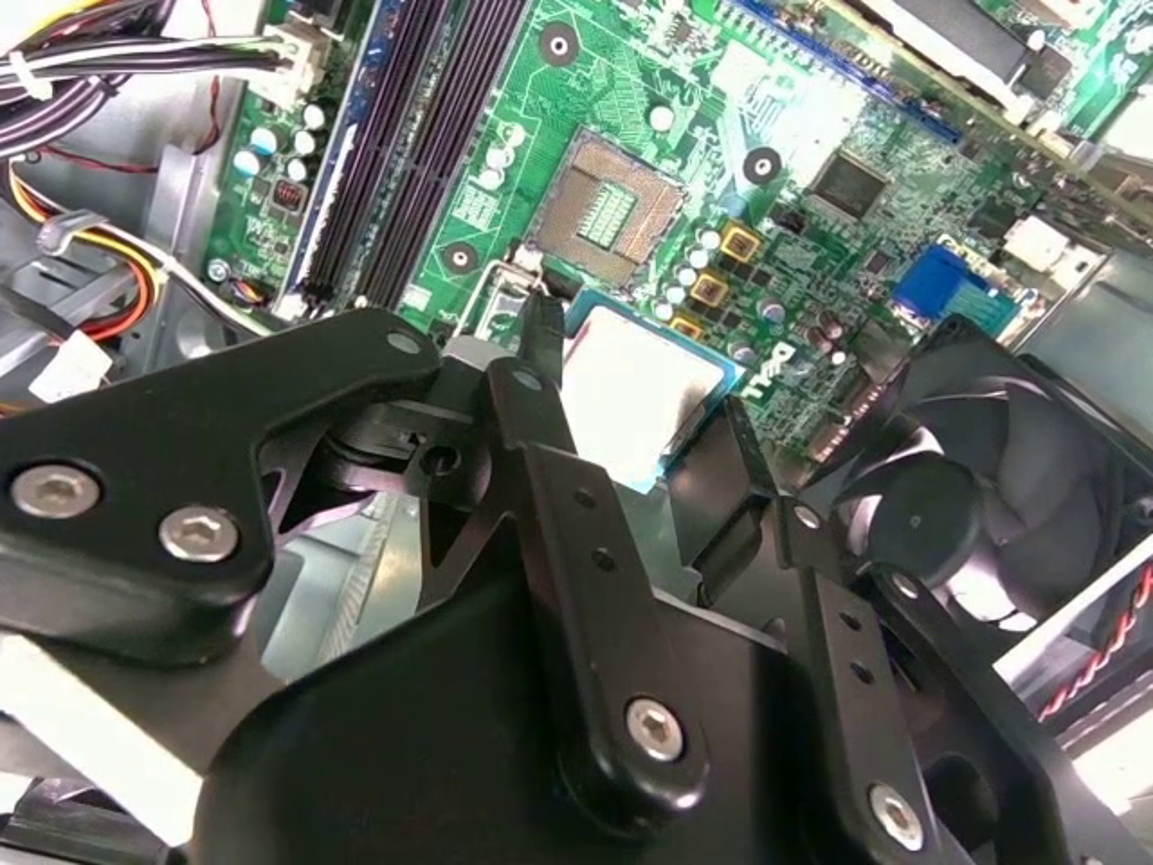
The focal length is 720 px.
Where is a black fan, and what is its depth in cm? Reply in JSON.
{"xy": [982, 494], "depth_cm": 17.4}
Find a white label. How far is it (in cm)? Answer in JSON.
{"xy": [78, 368], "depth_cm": 19.2}
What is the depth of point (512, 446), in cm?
9.4
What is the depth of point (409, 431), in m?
0.10
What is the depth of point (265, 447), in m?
0.08
